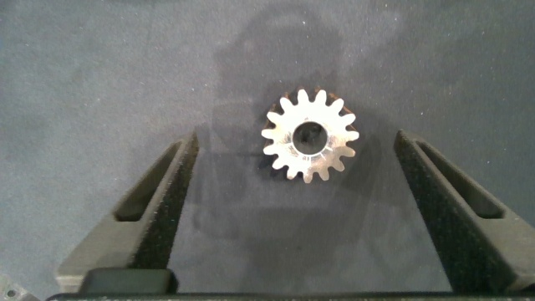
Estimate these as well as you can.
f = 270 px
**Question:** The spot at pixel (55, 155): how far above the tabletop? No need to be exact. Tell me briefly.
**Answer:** Relative to the tabletop, the height of the spot at pixel (55, 155) is 0 inches.

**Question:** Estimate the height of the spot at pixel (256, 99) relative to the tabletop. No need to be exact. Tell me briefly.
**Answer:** The spot at pixel (256, 99) is 0 inches above the tabletop.

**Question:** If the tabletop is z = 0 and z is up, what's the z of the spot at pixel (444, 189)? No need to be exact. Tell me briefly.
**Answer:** Relative to the tabletop, the height of the spot at pixel (444, 189) is 2 inches.

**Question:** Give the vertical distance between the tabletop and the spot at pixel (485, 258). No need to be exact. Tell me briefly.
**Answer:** Relative to the tabletop, the height of the spot at pixel (485, 258) is 3 inches.

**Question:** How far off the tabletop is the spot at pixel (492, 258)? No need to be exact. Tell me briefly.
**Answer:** Relative to the tabletop, the height of the spot at pixel (492, 258) is 3 inches.

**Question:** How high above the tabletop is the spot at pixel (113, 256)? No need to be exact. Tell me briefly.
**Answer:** Measured up from the tabletop, the spot at pixel (113, 256) is at 3 inches.

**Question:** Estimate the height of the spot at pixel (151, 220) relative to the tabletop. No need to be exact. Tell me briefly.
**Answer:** The spot at pixel (151, 220) is 3 inches above the tabletop.

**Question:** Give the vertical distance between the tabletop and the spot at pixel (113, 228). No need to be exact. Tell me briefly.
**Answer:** The spot at pixel (113, 228) is 3 inches above the tabletop.

